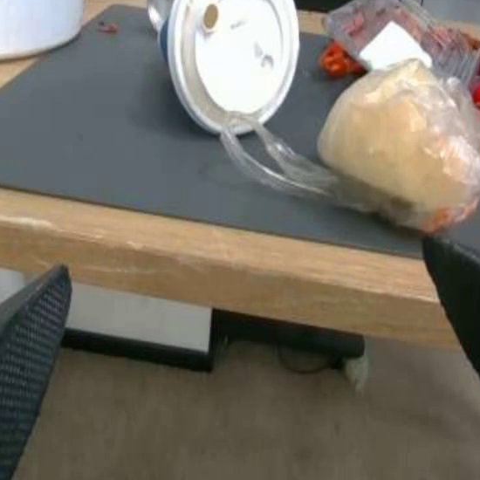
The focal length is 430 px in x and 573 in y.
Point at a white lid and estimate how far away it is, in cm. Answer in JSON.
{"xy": [233, 23], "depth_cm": 26.3}
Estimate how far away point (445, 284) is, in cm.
10.8
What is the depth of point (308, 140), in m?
0.30
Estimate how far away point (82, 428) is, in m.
0.96
